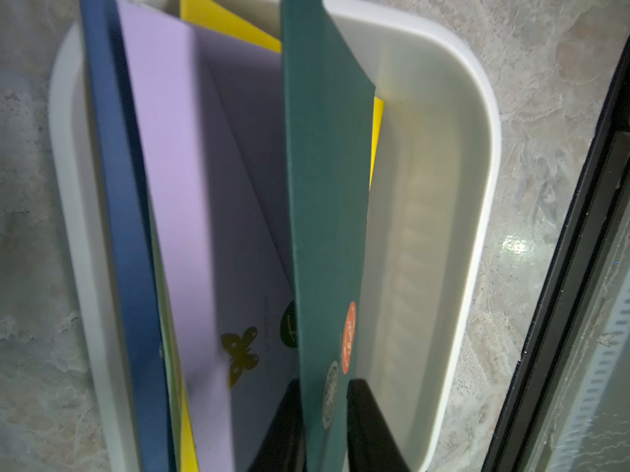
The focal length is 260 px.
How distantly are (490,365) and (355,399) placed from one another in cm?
22.7

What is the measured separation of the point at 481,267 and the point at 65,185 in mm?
246

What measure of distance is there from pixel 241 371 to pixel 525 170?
0.226 metres

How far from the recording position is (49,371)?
171 mm

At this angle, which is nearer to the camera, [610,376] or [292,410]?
[292,410]

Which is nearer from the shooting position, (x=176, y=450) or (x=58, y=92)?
(x=58, y=92)

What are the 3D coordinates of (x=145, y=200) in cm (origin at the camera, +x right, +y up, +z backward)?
(-5.5, 1.1, -8.9)

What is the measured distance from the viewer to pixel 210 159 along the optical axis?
9.0cm

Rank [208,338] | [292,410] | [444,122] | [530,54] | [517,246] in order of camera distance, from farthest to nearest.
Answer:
[517,246] > [530,54] > [444,122] > [208,338] > [292,410]

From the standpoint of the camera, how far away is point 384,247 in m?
0.177

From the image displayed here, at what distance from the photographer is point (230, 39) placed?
0.089 metres

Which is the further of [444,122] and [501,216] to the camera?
[501,216]

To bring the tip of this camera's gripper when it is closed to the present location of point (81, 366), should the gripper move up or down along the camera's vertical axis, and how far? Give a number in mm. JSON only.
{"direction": "down", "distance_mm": 26}

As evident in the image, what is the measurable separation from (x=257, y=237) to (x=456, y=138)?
10.0cm

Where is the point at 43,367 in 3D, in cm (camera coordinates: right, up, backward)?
(-16.7, -7.6, -17.0)

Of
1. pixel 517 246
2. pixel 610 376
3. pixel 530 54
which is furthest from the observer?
pixel 610 376

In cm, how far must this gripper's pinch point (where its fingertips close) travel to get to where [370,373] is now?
11.8

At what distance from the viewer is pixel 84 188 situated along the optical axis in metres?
0.087

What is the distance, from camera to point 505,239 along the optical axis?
20.3 cm

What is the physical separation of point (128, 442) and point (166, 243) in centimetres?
8.7

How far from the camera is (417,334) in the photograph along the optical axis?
0.155 m

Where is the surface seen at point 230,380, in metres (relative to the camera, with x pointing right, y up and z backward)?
(-0.035, -0.057, -0.112)

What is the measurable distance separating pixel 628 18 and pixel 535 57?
7.5cm

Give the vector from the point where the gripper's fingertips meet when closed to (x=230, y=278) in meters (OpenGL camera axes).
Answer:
(-0.037, 0.037, -0.008)

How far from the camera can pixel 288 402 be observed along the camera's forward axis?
0.079m

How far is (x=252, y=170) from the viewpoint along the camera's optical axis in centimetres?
10.2

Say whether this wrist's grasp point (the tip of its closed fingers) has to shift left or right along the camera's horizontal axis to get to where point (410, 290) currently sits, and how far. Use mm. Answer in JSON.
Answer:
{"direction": "right", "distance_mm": 55}
